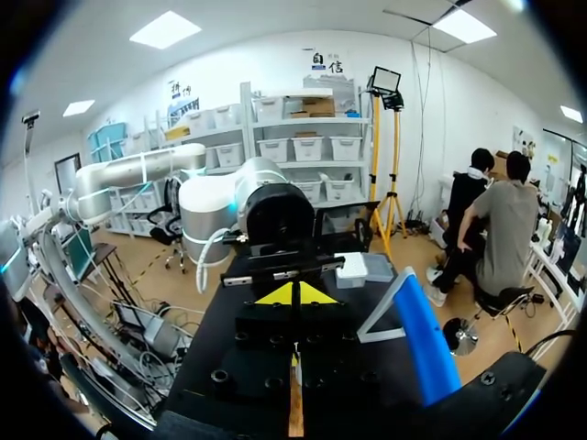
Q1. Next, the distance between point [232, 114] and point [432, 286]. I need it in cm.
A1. 250 centimetres

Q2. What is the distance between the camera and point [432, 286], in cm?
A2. 133 centimetres

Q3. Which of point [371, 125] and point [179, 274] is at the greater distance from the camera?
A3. point [179, 274]

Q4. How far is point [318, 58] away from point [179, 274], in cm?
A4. 296 centimetres

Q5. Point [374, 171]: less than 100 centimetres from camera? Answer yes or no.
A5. no

